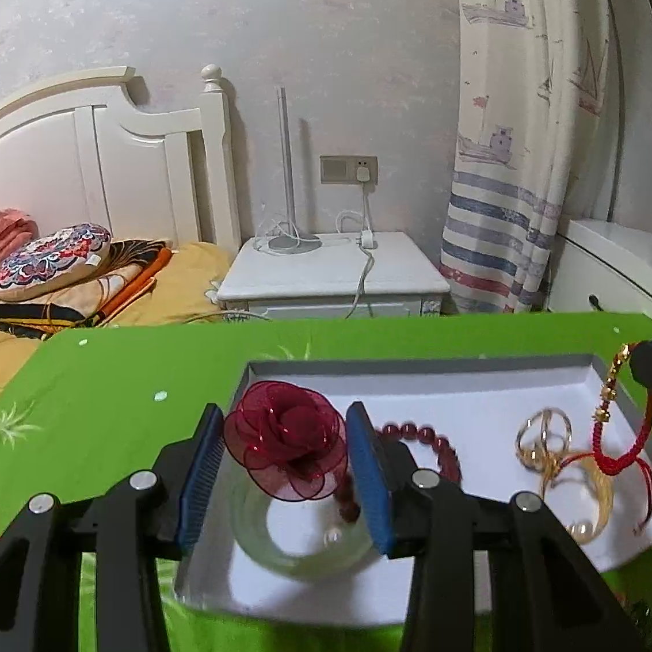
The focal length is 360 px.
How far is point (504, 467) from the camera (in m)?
0.18
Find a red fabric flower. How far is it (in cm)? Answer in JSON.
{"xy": [285, 431], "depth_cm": 11.5}
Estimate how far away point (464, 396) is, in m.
0.24
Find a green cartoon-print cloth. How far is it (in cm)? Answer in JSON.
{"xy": [90, 410], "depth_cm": 25.3}
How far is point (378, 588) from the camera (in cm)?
13.1
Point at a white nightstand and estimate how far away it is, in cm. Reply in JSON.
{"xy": [316, 283], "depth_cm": 77.3}
